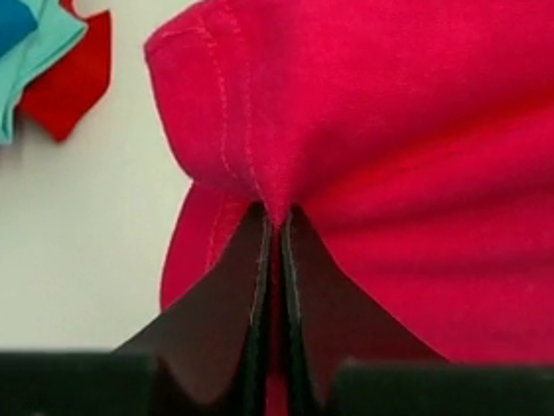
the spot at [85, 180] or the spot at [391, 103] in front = spot at [391, 103]
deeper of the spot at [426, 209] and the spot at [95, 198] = spot at [95, 198]
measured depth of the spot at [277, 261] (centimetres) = 11
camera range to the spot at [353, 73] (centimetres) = 15
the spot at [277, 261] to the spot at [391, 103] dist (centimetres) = 5
